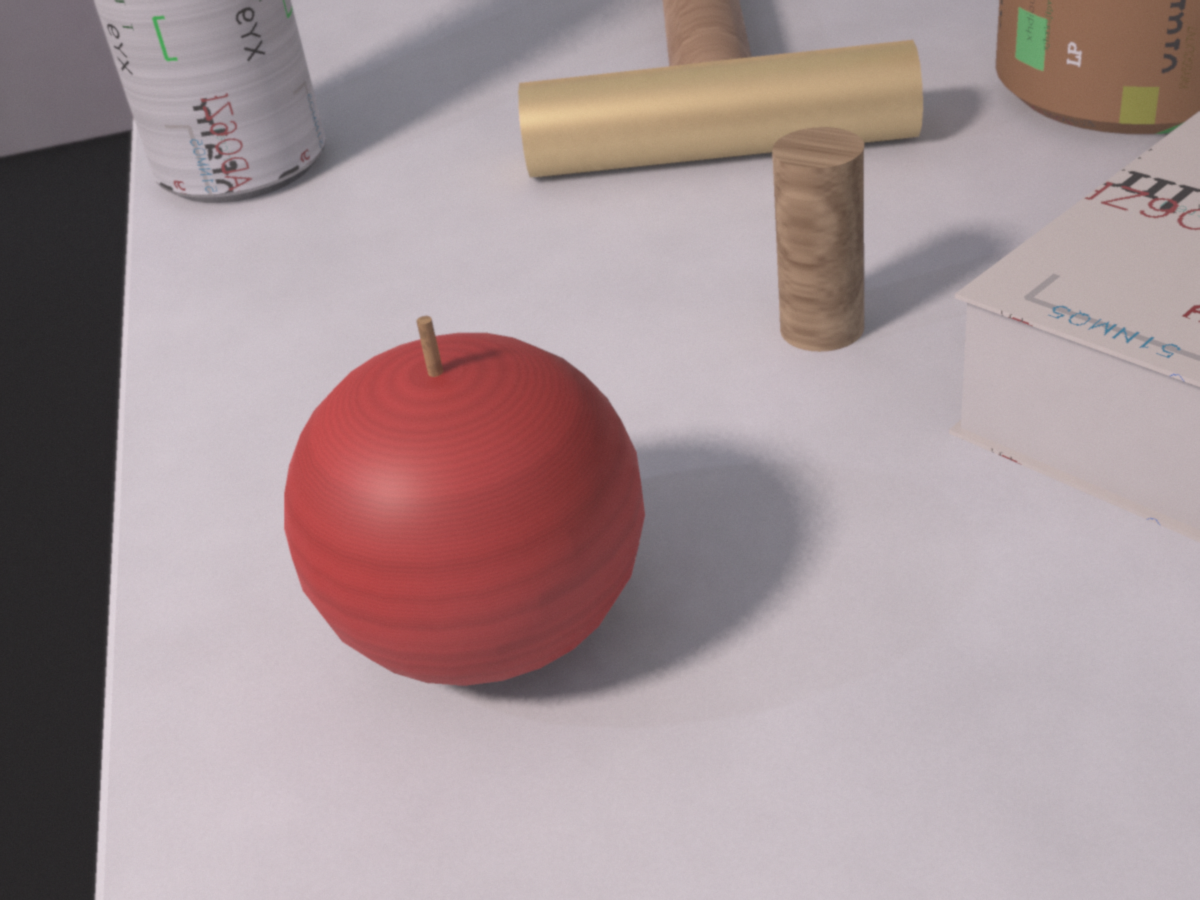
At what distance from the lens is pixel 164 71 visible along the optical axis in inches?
15.38

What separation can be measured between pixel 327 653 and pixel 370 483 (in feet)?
0.186

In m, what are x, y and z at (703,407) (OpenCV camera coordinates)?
(0.023, -0.009, 0.311)

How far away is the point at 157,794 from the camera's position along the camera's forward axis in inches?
9.51

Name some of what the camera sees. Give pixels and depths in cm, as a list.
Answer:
- hammer [716, 98]: 38.7 cm

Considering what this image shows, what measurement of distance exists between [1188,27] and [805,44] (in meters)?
0.133

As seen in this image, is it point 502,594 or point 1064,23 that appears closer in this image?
point 502,594

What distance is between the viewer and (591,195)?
396mm

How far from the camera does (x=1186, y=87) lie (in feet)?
1.219

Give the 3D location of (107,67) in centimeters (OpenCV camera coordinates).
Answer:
(-92.7, -72.0, 266.2)

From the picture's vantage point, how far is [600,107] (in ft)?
1.276

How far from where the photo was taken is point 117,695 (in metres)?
0.262

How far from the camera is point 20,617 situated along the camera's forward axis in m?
1.647

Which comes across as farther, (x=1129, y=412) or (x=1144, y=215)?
(x=1144, y=215)

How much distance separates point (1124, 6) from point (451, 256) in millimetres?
186

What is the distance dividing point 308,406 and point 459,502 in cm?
12.3

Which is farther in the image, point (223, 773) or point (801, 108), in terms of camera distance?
point (801, 108)

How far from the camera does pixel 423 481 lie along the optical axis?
218 millimetres
